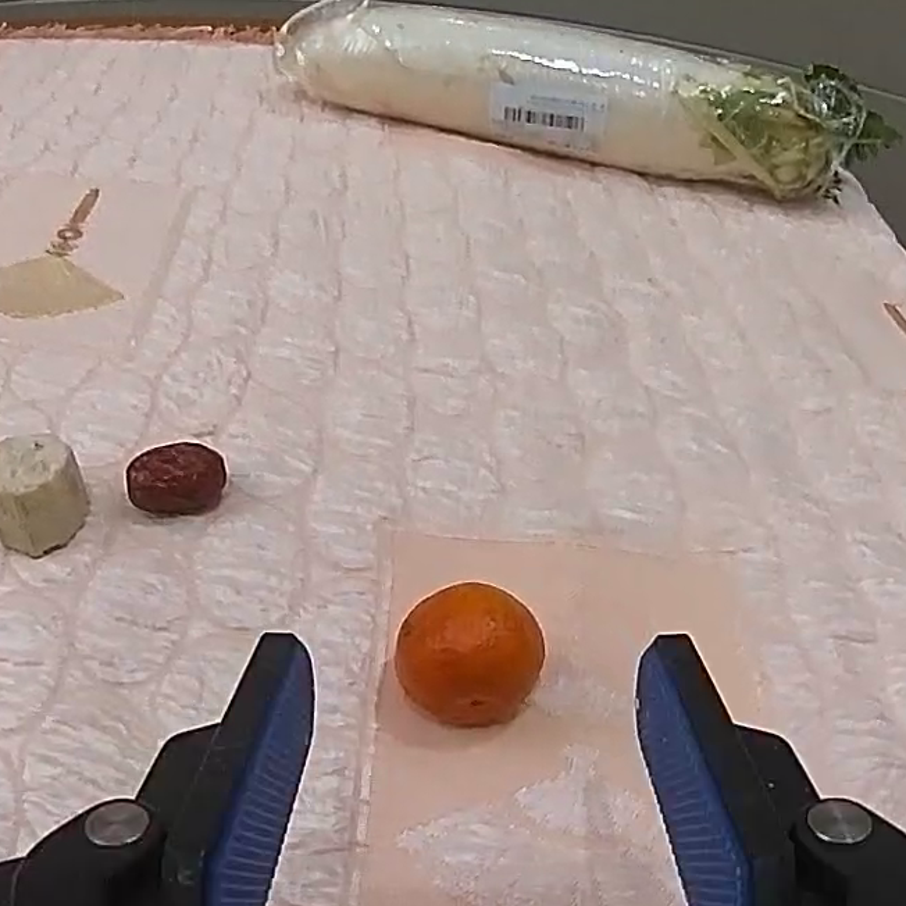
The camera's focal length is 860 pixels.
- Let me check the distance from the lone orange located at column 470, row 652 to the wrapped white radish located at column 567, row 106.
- approximately 31.7 centimeters
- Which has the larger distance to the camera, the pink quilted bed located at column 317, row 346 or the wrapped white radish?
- the wrapped white radish
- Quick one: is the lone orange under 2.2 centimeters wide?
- no
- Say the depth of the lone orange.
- approximately 18.5 centimeters
